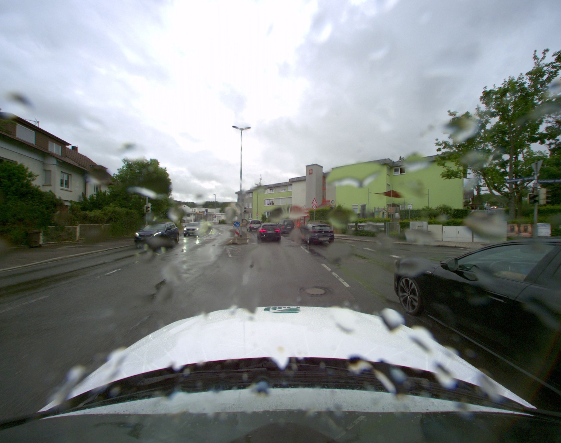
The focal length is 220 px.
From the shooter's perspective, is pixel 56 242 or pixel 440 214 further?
pixel 440 214

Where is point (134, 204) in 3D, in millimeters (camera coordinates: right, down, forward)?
(-15533, -1733, 23538)

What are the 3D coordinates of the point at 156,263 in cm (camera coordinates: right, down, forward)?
(-476, 159, 844)

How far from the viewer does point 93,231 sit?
54.3ft

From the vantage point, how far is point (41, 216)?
12.8 metres

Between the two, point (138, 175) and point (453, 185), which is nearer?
point (138, 175)

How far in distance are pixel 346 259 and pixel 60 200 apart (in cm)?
1778

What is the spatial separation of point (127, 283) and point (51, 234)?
1279 centimetres

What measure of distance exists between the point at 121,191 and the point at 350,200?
1298 inches

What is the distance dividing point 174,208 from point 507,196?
4837 cm

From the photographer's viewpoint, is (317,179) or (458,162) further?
(317,179)

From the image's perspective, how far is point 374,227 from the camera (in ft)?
67.4

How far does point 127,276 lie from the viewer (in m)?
6.41

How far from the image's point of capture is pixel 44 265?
826 centimetres

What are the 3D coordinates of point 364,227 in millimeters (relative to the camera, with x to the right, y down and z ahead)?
(8131, 554, 21489)

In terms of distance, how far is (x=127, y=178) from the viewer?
955 inches

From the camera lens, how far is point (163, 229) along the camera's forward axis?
1544 centimetres

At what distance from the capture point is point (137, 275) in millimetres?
6424

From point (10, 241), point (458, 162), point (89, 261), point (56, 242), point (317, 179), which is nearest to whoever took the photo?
point (89, 261)

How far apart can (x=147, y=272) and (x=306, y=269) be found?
4975 mm

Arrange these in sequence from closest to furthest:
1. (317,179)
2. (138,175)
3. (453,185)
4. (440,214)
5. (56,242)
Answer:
(56,242), (138,175), (440,214), (453,185), (317,179)

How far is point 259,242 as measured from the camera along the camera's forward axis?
1702 centimetres

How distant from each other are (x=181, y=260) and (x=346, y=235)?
16.7m
